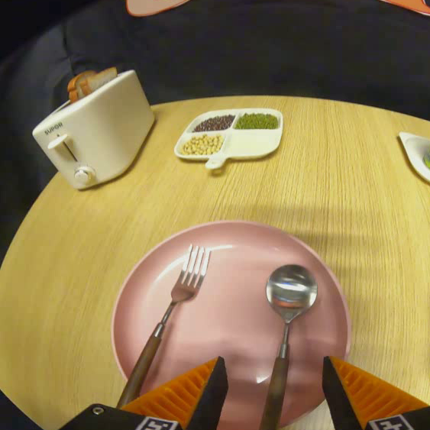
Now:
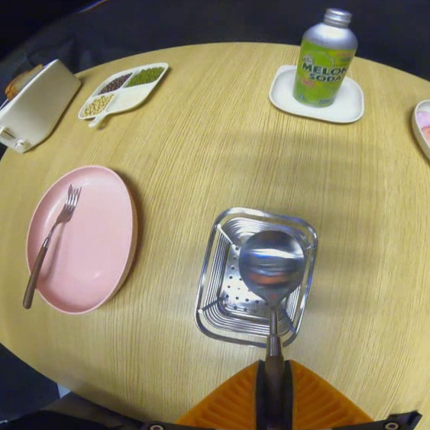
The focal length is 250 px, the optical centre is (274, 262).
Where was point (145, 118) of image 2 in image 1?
[283, 172]
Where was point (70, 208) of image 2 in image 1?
[195, 278]
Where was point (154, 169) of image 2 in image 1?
[327, 238]
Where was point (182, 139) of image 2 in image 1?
[347, 204]
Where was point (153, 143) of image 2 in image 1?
[312, 205]
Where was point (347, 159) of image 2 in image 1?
out of view
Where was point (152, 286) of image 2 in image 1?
hidden
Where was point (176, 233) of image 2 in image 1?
[379, 318]
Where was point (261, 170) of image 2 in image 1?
out of view
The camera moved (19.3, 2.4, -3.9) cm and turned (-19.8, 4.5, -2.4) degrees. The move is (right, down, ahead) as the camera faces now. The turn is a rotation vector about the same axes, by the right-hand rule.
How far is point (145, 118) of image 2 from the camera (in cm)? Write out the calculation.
Match in image 1: (283, 172)
Lens distortion: too large to triangulate
Estimated depth: about 28.1 cm
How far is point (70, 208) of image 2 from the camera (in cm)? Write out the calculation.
Match in image 1: (195, 278)
Lens distortion: too large to triangulate
Estimated depth: about 25.7 cm
